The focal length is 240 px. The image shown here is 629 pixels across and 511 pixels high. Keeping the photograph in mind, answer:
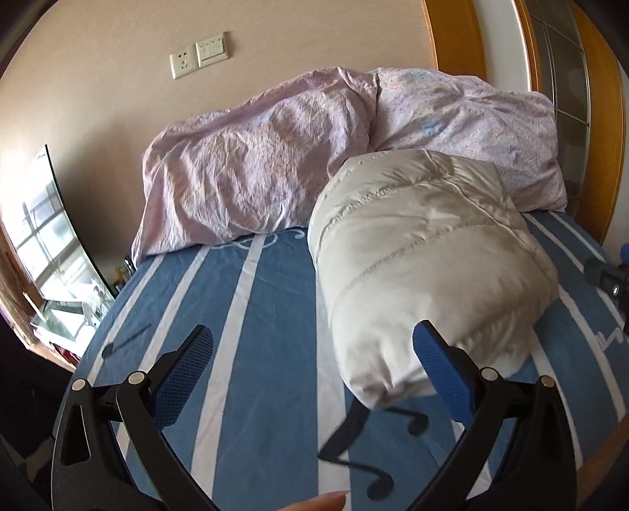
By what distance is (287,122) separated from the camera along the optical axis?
0.429m

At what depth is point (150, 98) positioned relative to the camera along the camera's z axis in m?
0.464

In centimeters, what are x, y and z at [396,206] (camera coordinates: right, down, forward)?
(7.7, -4.7, 21.4)

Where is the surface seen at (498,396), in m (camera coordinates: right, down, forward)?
(0.057, 0.044, 0.049)

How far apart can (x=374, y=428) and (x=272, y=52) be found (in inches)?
27.94

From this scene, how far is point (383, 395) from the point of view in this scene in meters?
0.148

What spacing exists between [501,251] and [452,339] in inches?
3.60

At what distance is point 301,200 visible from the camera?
0.440 meters

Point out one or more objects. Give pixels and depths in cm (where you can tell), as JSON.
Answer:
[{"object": "crumpled lilac duvet", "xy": [275, 165], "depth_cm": 42.4}, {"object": "wall socket", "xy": [183, 64]}, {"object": "blue-and-white striped bedsheet", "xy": [267, 314], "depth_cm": 32.2}]

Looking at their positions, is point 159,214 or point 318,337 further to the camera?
point 159,214

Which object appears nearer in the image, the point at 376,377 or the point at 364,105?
the point at 376,377

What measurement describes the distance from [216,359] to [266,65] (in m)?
0.613

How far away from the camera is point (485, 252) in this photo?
149 mm

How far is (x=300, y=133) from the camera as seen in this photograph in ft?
1.411

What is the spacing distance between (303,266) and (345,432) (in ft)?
0.877

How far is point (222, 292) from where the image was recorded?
1.223 ft

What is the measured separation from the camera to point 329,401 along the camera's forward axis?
0.690ft

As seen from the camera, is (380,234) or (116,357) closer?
(380,234)
